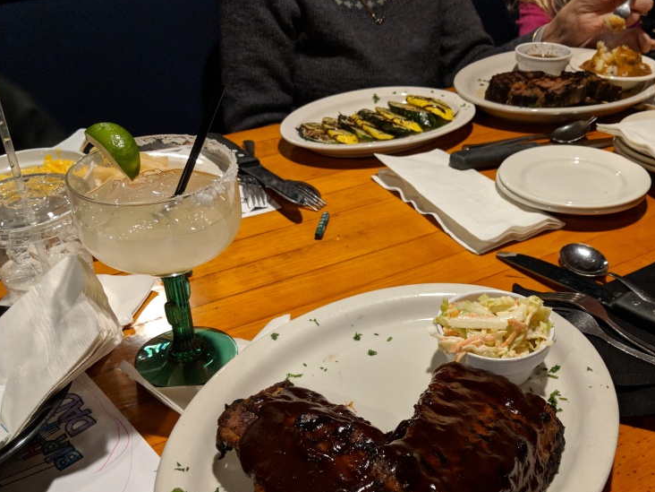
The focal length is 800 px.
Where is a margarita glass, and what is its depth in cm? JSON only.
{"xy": [163, 239], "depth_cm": 49.0}
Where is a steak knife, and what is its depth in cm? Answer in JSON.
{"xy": [650, 315], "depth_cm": 56.2}
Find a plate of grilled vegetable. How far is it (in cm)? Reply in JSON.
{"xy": [375, 121], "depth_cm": 87.5}
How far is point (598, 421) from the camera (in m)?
0.477
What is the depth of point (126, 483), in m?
0.471
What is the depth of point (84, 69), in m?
1.101
